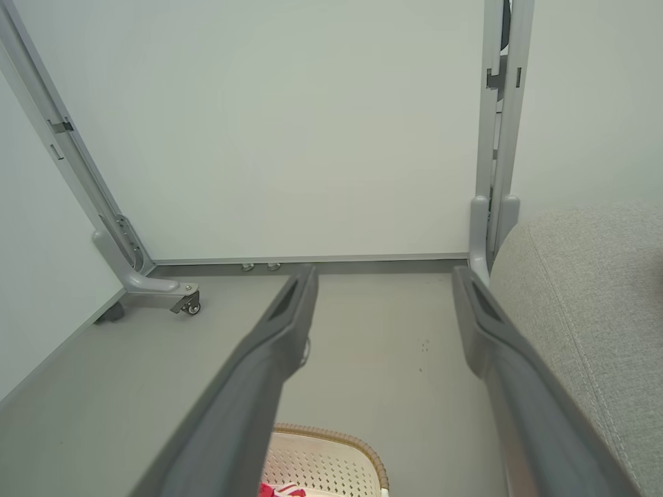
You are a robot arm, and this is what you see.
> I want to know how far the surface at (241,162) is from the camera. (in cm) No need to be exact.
85 cm
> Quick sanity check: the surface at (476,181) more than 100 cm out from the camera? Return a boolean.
false
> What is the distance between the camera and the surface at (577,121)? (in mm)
617 mm
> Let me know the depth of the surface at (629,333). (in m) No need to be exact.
0.27 m
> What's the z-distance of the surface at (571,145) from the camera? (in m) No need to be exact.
0.64 m
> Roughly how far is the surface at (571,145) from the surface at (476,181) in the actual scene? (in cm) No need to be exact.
20 cm
